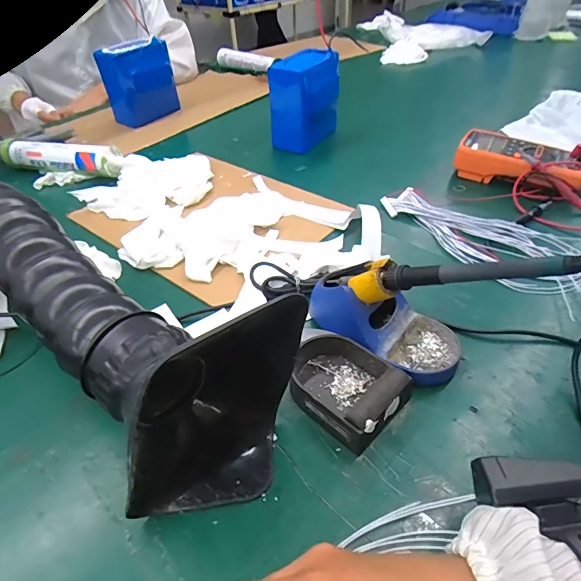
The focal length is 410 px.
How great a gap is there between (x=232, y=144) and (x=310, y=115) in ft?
0.55

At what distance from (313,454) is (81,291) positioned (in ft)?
0.78

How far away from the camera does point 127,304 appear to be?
1.120 ft

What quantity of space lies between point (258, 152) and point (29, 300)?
1.734ft

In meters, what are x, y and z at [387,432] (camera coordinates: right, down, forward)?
(0.083, 0.121, 0.347)

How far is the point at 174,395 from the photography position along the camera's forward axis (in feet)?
1.08

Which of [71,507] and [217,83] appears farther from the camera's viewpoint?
[217,83]

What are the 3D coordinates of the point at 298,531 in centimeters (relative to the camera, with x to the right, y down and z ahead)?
(0.6, 17.3, 29.3)

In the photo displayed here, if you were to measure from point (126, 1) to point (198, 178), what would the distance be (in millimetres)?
692

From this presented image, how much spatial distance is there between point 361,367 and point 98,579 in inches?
10.28

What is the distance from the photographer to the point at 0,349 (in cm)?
43.5

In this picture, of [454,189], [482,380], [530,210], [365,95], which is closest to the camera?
[482,380]

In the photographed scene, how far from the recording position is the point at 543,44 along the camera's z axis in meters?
1.16

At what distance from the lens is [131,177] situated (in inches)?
26.37

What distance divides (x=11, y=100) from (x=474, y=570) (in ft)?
4.28

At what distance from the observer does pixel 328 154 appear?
31.21 inches

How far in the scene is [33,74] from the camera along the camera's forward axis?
102.2 centimetres

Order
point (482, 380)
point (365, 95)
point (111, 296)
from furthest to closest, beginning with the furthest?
point (365, 95)
point (482, 380)
point (111, 296)

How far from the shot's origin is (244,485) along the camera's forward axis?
0.32 meters

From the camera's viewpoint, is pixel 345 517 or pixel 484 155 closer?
pixel 345 517

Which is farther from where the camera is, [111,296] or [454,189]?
[454,189]

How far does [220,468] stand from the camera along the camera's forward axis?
0.33 meters

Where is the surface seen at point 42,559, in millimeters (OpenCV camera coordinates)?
(-177, 192, 291)
